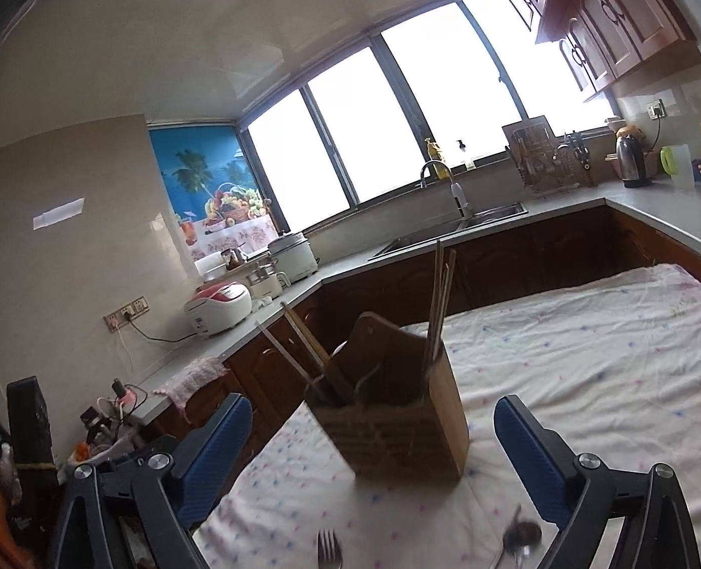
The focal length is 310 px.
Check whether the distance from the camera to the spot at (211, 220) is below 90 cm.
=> no
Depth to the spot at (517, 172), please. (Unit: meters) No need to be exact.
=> I'd estimate 1.45 m.
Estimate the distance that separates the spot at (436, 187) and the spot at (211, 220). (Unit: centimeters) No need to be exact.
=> About 144 cm, straight-line.
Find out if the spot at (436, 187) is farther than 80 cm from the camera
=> yes
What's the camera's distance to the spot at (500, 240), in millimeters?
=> 1133 mm, roughly.
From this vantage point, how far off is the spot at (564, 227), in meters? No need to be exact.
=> Maybe 0.99 m.
